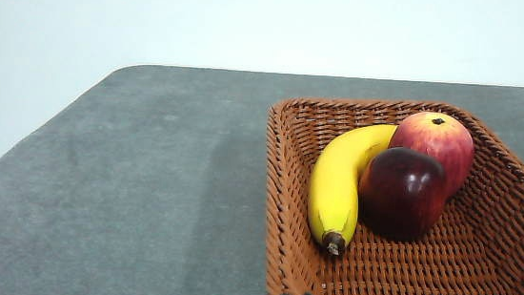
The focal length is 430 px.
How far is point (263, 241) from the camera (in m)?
0.336
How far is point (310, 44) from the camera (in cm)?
68.0
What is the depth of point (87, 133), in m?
0.483
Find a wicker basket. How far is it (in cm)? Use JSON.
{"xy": [493, 290], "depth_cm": 28.8}
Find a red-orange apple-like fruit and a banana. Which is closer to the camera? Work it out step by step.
Red-orange apple-like fruit: at (401, 183), depth: about 29.9 cm
Banana: at (344, 158), depth: about 34.5 cm
Comparison: 29.9 < 34.5
Closer to the camera: red-orange apple-like fruit
